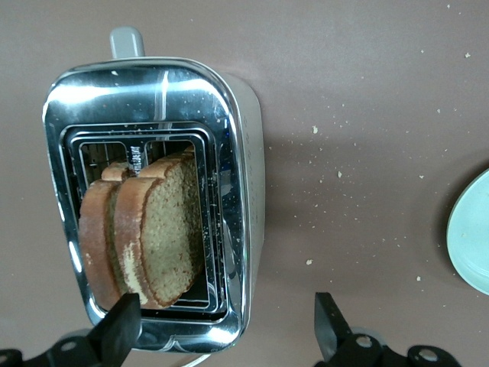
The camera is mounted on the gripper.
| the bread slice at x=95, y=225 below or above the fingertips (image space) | above |
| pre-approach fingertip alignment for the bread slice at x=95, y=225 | left: 9 centimeters, then up: 3 centimeters |
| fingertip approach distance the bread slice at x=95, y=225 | 3 centimeters |
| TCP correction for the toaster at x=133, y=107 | left: 7 centimeters, then up: 11 centimeters |
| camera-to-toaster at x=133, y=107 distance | 20 centimeters |
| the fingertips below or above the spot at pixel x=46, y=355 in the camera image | above |
